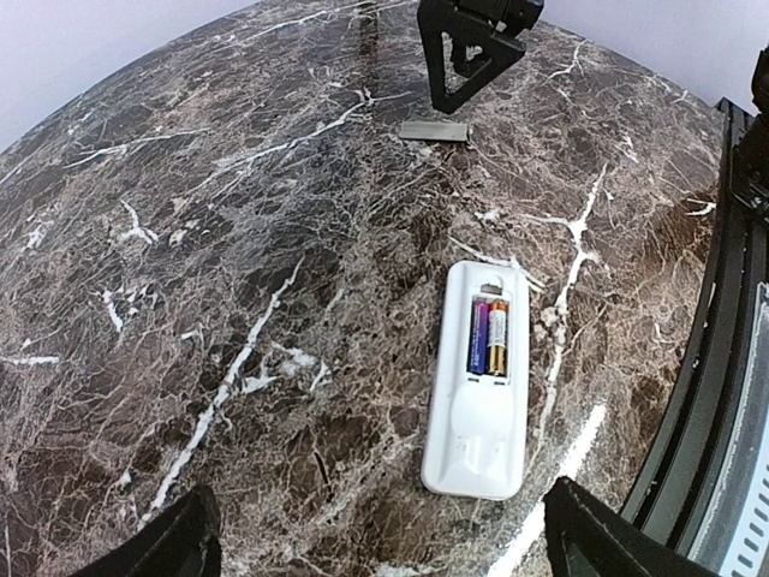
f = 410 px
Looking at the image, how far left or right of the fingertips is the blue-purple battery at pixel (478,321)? About 52mm right, I think.
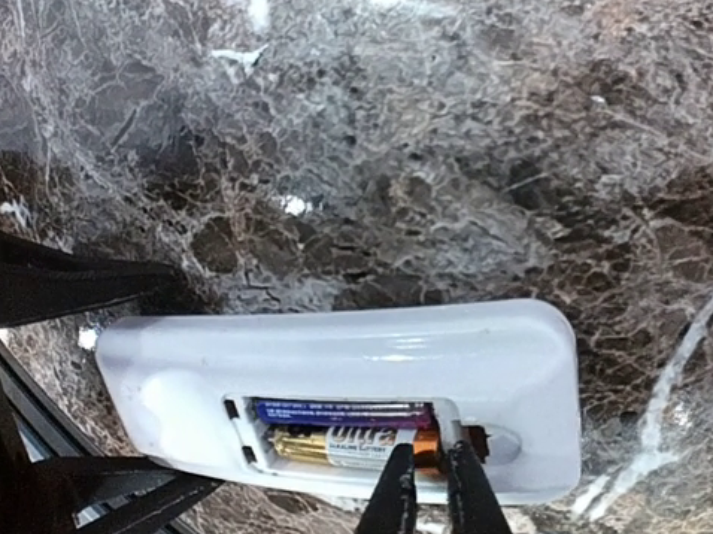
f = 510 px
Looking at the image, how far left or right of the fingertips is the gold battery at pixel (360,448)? About 16mm left, I think.
